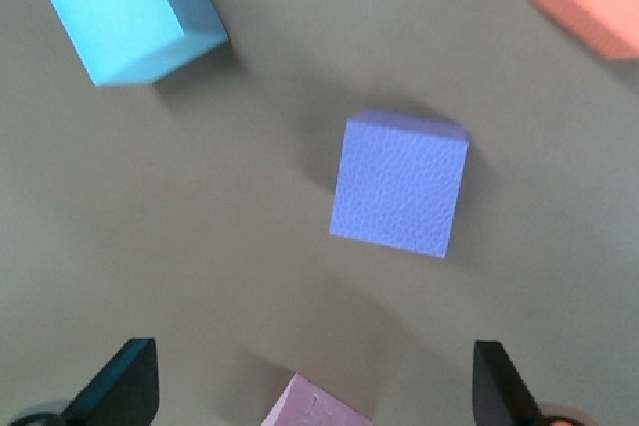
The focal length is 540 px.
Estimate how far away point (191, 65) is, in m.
0.336
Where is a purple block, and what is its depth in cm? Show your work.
Pixel: (401, 181)
Edges: (339, 167), (458, 193)
Size in pixels = √((458 − 339)² + (193 − 167)²) = 122 px
Actual size ≈ 6.0 cm
Distance from the camera = focal length × actual size ÷ size in pixels = 540 × 6.0 ÷ 122 = 26.6 cm
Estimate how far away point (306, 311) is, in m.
0.356
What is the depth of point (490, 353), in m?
0.140
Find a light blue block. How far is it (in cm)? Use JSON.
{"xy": [132, 6], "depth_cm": 27.4}
